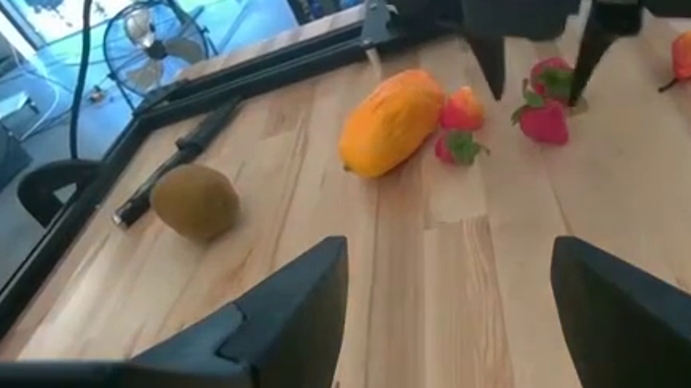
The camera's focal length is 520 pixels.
**Does the right half of the photo contain less or more of the orange-red fruit seen at column 463, row 115 than the left half?**
more

**Are both of these false from the camera's view: 'the red strawberry seen at column 552, row 69 is left of the gripper' and 'the gripper is right of the red strawberry seen at column 552, row 69'?**
yes

**Relative to the orange-red fruit seen at column 463, row 115, is the camera's pointing error a rightward one?**
no

